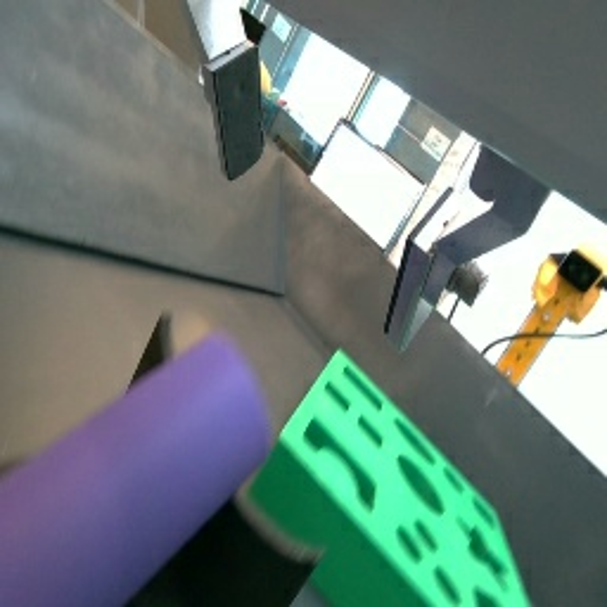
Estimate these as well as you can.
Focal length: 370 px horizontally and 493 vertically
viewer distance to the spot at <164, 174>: 42.9 cm.
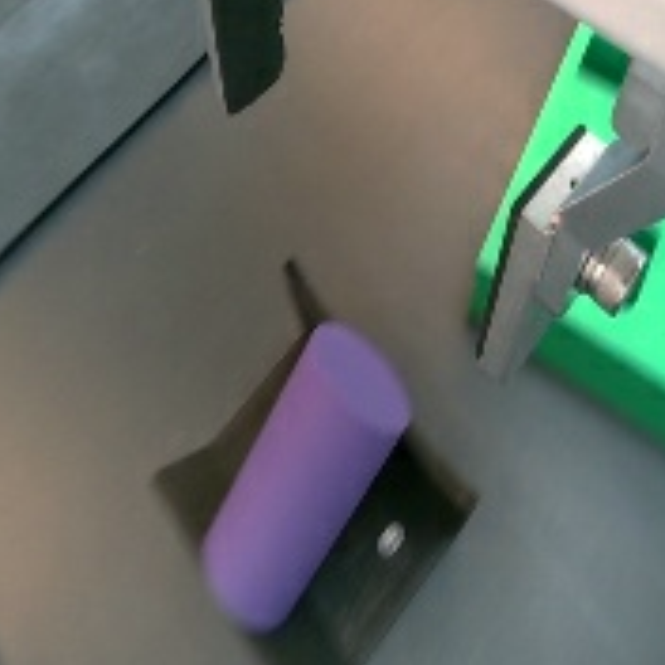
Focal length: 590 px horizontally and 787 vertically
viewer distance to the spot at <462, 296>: 34.7 cm.
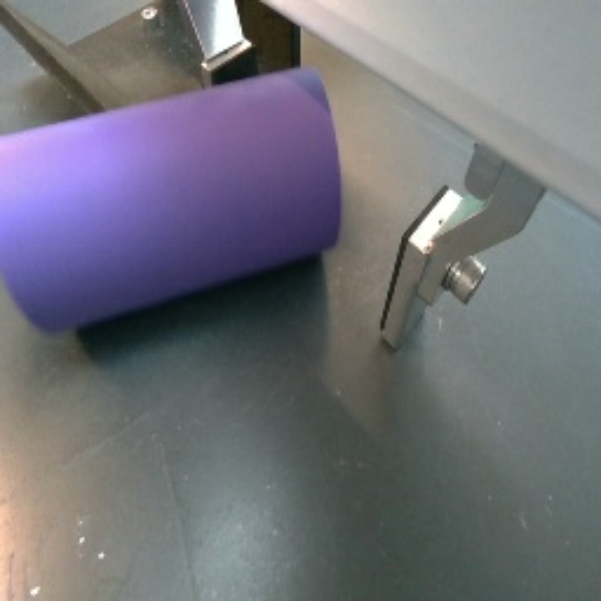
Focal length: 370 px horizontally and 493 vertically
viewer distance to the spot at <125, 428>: 11.7 cm.
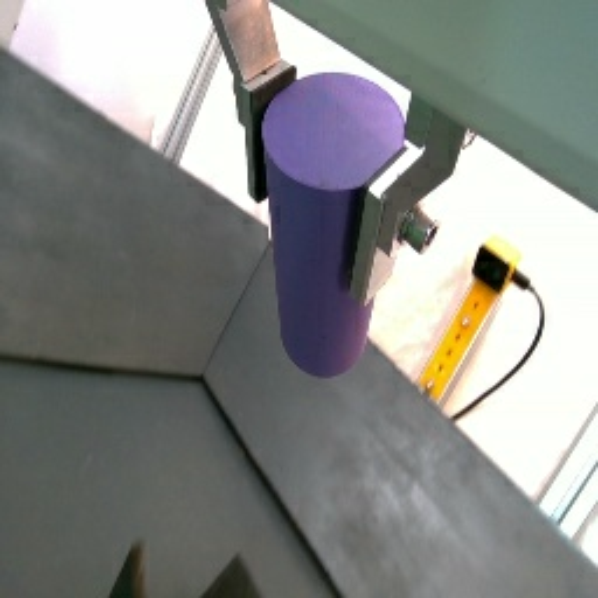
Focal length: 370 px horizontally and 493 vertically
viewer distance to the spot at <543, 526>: 36.5 cm.
